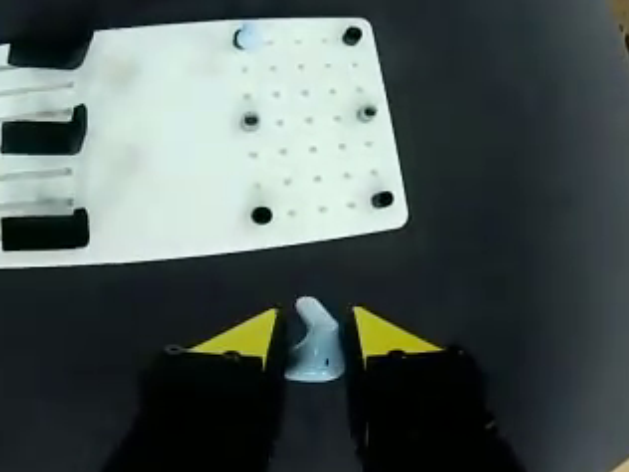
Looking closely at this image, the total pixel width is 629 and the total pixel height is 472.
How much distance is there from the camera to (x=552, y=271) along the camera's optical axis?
0.32m

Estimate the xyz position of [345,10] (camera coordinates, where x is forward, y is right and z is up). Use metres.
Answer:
(0.292, 0.023, 0.173)

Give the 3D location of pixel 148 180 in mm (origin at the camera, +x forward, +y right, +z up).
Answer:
(246, -103, 32)

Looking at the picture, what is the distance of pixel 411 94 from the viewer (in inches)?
11.80

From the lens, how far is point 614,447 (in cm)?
34.0

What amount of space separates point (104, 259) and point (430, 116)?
0.25 metres

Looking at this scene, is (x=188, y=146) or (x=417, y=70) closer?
(x=188, y=146)

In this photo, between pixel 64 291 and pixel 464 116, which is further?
pixel 464 116

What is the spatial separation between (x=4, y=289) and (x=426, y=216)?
299 millimetres

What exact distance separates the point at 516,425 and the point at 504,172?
21.8 centimetres

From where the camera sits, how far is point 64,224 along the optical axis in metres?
0.21

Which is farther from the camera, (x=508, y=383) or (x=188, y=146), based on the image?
(x=508, y=383)

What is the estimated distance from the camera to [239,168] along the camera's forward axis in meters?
0.26

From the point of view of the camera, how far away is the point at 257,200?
262mm

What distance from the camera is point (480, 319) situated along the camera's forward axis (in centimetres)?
30.2

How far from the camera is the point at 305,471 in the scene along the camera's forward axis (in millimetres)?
267

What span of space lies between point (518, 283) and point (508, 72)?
0.604 ft

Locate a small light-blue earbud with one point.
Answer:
(311, 343)
